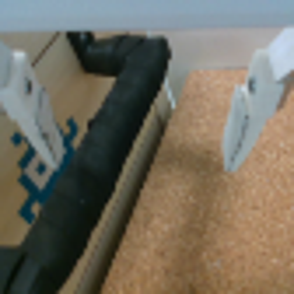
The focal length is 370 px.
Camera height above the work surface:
30.1 cm.
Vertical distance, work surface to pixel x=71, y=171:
16.0 cm.
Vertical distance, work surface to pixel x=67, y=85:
14.3 cm.
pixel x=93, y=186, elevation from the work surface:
15.4 cm.
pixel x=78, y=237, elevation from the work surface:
14.9 cm.
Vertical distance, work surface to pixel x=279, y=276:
0.0 cm.
